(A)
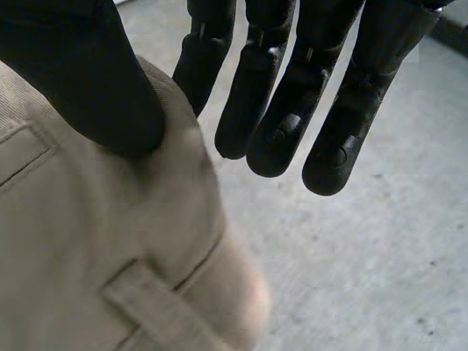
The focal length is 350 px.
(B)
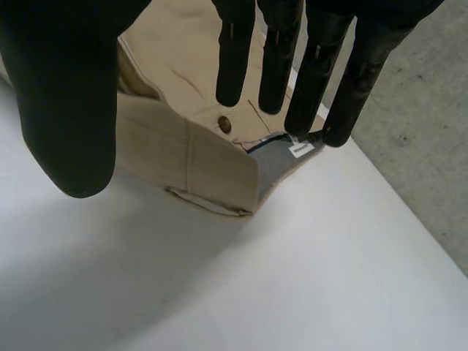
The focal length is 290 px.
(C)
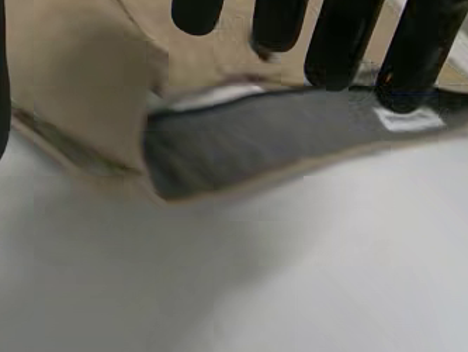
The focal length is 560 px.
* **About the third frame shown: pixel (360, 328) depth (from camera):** 29.7 cm
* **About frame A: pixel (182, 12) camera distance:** 103.9 cm
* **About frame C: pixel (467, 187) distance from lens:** 40.6 cm
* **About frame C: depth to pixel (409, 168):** 38.4 cm
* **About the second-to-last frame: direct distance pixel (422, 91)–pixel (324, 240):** 38.8 cm
